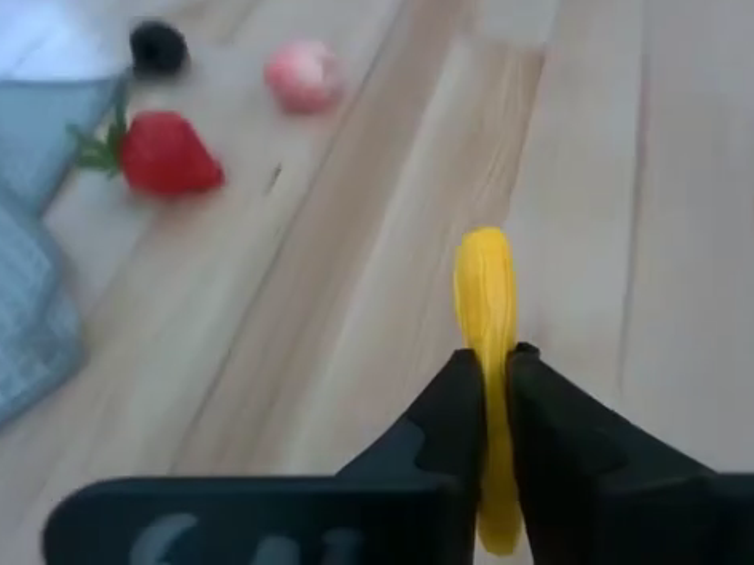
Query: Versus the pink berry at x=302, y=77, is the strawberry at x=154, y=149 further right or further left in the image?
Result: left
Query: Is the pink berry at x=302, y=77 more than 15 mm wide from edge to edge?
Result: yep
